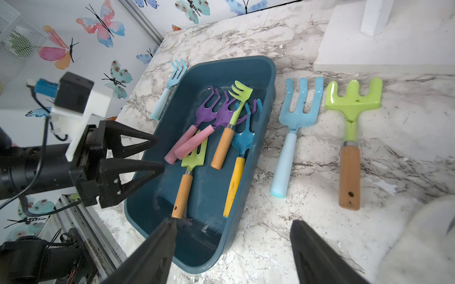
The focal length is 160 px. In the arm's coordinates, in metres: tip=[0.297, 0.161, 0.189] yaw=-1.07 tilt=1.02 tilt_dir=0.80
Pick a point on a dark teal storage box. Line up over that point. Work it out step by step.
Dark teal storage box: at (206, 236)
Going straight down, the gripper lands at: (281, 232)
Error right in the image ≈ -0.130 m
Error up in the image ≈ -0.007 m
Image right, in the arm's axes = (cos(yaw), sin(yaw)) = (cos(-1.07), sin(-1.07)) = (0.480, -0.877)
Image up, in the arm's axes = (-sin(yaw), cos(yaw)) = (0.877, 0.480)
Move = error right × image right + error up × image up = -0.130 × (0.480, -0.877) + (-0.007) × (0.877, 0.480) = (-0.069, 0.111) m
New position = tip + move = (0.297, 0.161) + (-0.069, 0.111) = (0.228, 0.272) m
Distance to move = √((-0.069)² + 0.111²) = 0.131 m
Already lined up (within 0.02 m)? 0.131 ≥ 0.02, so no
